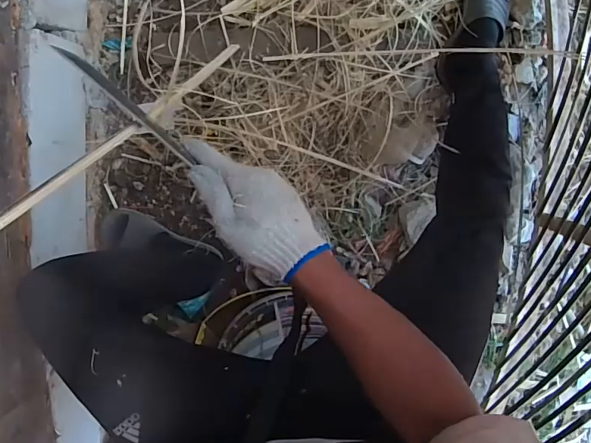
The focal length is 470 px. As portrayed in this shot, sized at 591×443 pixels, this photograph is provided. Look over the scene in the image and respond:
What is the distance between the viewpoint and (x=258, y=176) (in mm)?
457

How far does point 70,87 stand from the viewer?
29.16 inches

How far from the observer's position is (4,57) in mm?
565

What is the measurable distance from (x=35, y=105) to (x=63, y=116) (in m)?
0.084

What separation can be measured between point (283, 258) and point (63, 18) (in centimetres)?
62.0

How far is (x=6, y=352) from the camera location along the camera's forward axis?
0.595 meters

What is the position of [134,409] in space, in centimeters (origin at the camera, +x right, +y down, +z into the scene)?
(-16.9, 22.4, 48.9)

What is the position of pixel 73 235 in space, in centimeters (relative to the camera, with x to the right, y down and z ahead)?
(-40.8, 3.3, 79.8)

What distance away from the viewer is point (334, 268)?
0.438 metres

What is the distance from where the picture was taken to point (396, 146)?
85.2cm

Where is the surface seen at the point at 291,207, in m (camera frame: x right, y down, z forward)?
(-0.004, -0.013, 0.461)

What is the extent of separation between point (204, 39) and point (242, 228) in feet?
1.743

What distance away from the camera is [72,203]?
78.7cm

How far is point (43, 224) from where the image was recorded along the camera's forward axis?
26.97 inches

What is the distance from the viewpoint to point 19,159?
61.1 cm
